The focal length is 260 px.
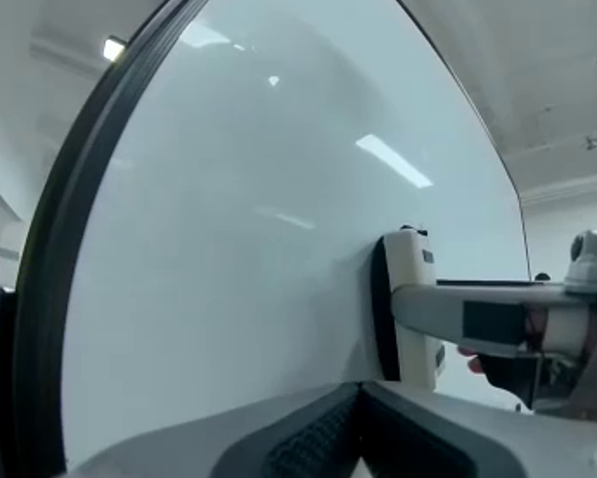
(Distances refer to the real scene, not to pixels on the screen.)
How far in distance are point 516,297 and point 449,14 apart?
2515 millimetres

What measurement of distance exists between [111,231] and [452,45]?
2.648m

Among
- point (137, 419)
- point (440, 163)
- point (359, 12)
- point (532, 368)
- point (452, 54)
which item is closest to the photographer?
point (137, 419)

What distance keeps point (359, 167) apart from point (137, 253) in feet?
0.494

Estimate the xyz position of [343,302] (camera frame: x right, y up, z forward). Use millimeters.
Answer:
(28, -40, 160)

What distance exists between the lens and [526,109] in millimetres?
1850

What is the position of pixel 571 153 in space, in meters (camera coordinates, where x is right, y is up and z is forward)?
(3.061, 1.048, 1.941)

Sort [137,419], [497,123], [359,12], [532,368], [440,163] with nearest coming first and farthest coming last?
[137,419] → [532,368] → [359,12] → [440,163] → [497,123]

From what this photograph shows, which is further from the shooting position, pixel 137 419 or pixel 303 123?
pixel 303 123

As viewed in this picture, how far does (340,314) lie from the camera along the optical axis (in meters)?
0.157

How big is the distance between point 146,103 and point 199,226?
59 mm

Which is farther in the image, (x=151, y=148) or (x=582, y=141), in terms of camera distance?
(x=582, y=141)

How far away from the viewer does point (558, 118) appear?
68.68 inches

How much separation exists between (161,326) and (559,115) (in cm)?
334.6

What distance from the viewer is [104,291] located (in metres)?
0.087

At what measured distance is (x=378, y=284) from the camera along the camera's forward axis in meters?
0.179

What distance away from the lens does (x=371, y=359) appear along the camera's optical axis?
0.552 ft

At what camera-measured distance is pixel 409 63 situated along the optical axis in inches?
10.89

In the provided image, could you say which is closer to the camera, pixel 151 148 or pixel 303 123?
pixel 151 148

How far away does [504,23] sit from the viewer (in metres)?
1.338

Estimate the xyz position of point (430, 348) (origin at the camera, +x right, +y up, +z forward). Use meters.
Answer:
(0.079, -0.069, 0.140)

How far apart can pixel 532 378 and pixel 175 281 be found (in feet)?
0.704

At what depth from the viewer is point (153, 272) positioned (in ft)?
0.327
